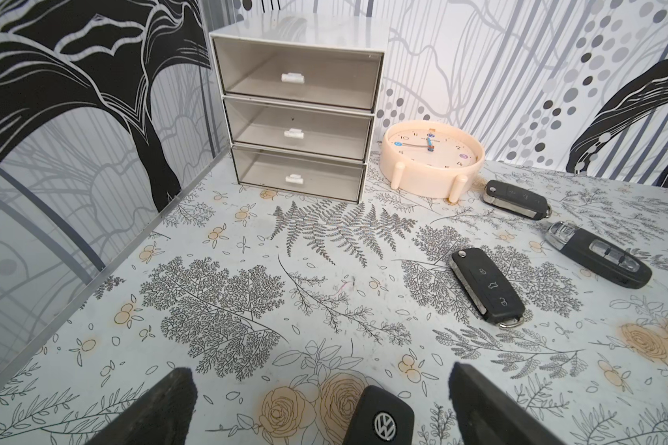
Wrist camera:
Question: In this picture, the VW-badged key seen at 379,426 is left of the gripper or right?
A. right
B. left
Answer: A

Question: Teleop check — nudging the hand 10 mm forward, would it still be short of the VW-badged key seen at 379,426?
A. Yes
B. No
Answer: A

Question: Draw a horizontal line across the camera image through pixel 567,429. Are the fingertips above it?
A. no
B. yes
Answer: B

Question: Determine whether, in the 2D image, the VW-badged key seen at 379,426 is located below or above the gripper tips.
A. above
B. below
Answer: B

